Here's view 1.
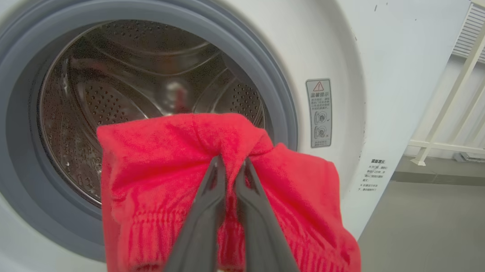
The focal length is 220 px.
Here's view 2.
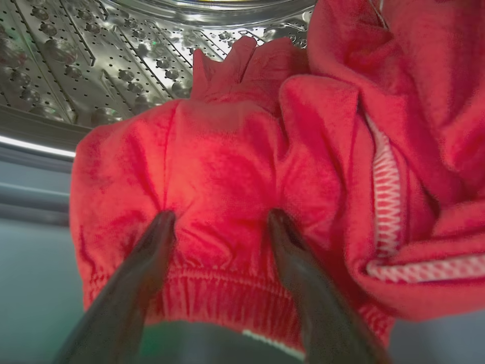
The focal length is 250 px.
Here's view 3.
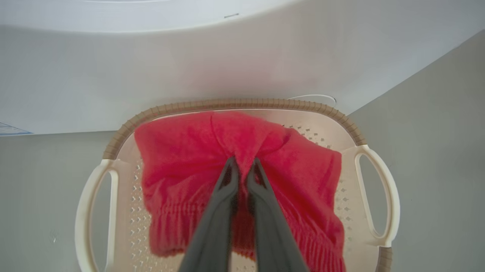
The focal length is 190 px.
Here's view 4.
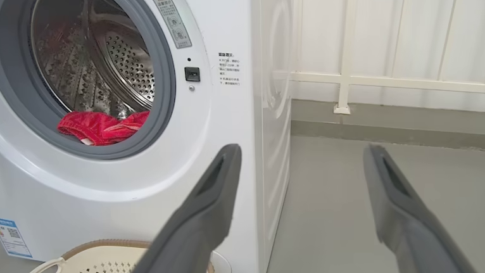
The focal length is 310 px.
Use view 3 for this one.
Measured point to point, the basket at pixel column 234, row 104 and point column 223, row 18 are 11 cm apart.
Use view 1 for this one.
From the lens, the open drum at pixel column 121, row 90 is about 52 cm away.
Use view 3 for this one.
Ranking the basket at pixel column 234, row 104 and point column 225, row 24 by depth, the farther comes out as the basket at pixel column 234, row 104.
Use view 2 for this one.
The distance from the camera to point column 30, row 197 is 9 cm.
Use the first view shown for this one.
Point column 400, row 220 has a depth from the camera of 98 cm.
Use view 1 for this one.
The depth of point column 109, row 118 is 54 cm.
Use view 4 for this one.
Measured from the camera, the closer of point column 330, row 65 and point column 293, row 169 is point column 293, row 169.
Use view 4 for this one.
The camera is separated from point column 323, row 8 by 113 cm.
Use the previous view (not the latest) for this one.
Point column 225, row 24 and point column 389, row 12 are 12 cm apart.
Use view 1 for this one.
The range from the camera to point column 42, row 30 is 16 cm.
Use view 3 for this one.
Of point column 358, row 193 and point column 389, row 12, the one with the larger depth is point column 358, row 193.
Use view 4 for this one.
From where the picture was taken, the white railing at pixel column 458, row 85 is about 109 cm away.
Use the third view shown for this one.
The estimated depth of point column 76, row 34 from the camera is 13 cm.
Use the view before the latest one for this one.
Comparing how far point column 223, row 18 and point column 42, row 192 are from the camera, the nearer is point column 223, row 18.
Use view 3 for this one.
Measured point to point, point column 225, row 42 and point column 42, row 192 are 36 cm apart.
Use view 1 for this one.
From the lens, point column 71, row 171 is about 32 cm away.
